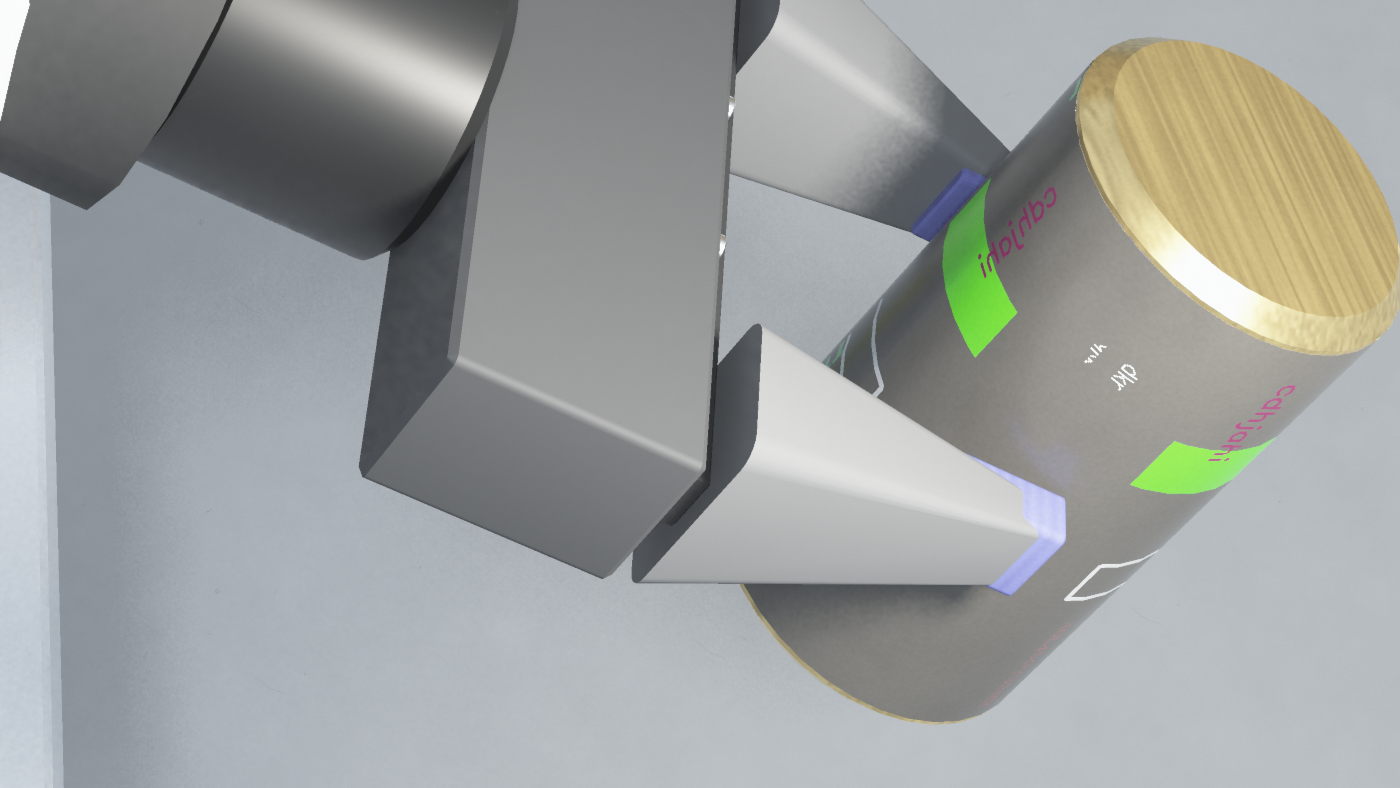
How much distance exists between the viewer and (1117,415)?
666 millimetres

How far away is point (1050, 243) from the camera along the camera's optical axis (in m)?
0.661

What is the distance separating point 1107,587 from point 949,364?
5.5 cm

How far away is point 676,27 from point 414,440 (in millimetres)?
103

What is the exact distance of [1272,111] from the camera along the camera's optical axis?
26.95 inches

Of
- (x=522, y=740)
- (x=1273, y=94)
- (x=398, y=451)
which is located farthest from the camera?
(x=522, y=740)

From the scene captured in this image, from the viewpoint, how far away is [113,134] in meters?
0.624

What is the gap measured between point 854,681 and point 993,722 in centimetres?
104.4

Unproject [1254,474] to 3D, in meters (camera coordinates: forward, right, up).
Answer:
(1.818, 0.248, -0.036)

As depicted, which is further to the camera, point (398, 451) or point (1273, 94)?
point (1273, 94)

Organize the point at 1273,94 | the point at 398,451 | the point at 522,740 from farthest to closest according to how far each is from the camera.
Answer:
the point at 522,740, the point at 1273,94, the point at 398,451

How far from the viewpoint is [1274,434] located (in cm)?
68.1

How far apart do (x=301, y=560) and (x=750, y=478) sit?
1.168 m

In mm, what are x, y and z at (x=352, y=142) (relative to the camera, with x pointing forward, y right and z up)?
(638, -55, 40)

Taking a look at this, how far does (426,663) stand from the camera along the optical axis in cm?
176.1

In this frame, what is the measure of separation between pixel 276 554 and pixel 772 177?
1.085m

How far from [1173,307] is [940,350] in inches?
1.90

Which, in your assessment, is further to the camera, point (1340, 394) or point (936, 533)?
point (1340, 394)

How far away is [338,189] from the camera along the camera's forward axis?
64.4 cm

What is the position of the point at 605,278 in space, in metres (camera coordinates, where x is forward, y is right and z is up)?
(0.639, -0.015, 0.018)

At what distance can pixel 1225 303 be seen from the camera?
0.648 metres

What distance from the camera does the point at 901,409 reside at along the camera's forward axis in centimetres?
69.0

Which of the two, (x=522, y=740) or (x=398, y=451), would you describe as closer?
(x=398, y=451)
